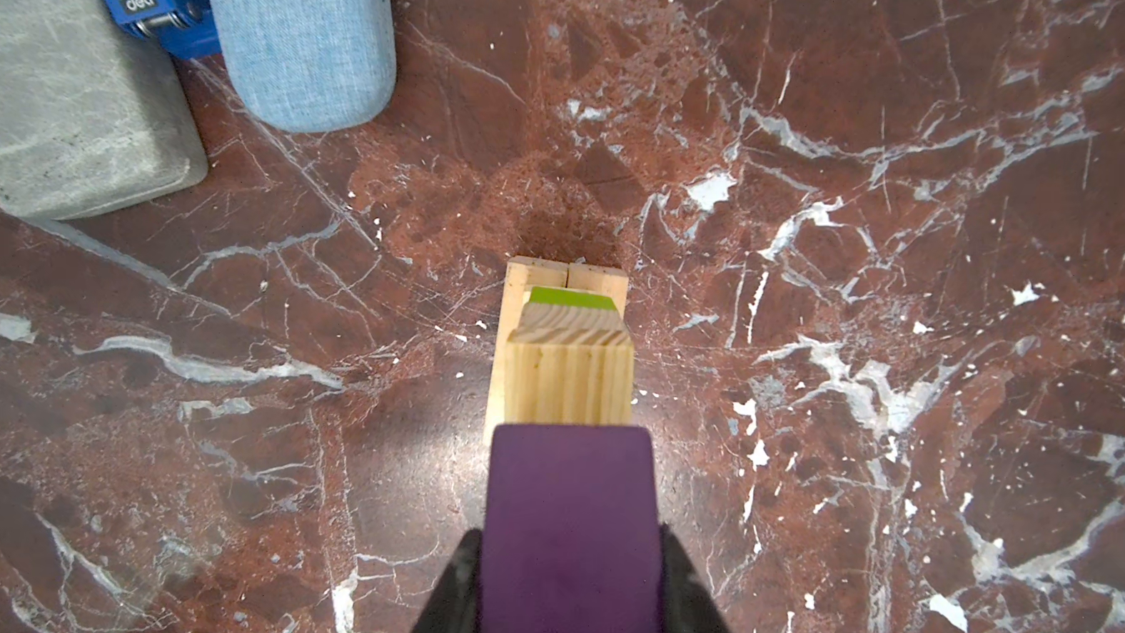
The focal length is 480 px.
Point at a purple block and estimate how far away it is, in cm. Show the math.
Location: (573, 530)
Opposite edges: (480, 562), (661, 562)
Apparent size = 661 − 480 = 181 px
Physical size ≈ 2.9 cm
Depth = focal length × physical size ÷ apparent size = 480 × 2.9 ÷ 181 = 7.7 cm
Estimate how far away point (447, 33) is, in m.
0.209
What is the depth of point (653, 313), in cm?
22.8
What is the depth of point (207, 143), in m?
0.215
